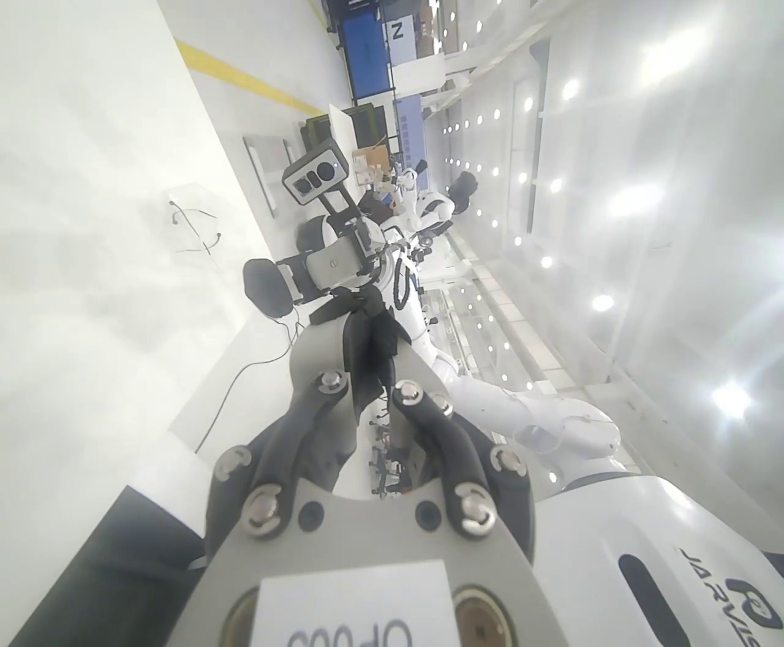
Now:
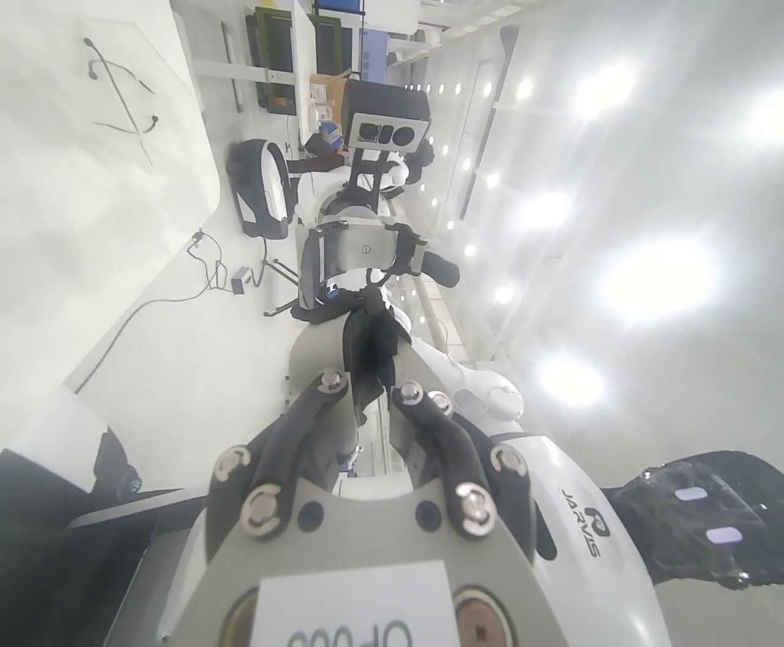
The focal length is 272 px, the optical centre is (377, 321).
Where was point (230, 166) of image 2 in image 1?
[299, 243]
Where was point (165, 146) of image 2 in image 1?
[228, 250]
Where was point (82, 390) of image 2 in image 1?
[200, 449]
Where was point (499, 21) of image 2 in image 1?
[526, 42]
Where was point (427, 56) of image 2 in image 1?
[459, 98]
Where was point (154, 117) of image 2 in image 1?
[218, 234]
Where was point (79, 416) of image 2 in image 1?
[194, 467]
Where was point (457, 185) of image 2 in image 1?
[516, 202]
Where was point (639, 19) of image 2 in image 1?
out of view
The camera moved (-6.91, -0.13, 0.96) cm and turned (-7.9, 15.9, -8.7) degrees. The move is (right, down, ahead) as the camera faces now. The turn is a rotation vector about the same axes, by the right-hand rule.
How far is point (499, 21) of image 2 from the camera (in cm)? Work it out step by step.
Match in image 1: (526, 42)
Lens distortion: small
Without the rotation = (526, 42) rotated by (7.9, -15.9, 8.7) degrees = (495, 22)
Shift in x = 495 - 499 = -4 px, too small to triangulate
Estimated depth ≈ 566.0 cm
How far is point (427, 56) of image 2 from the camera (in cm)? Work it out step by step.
Match in image 1: (459, 98)
Lens distortion: small
Without the rotation = (459, 98) rotated by (7.9, -15.9, 8.7) degrees = (424, 56)
Shift in x = 424 - 427 = -3 px, too small to triangulate
Estimated depth ≈ 631.3 cm
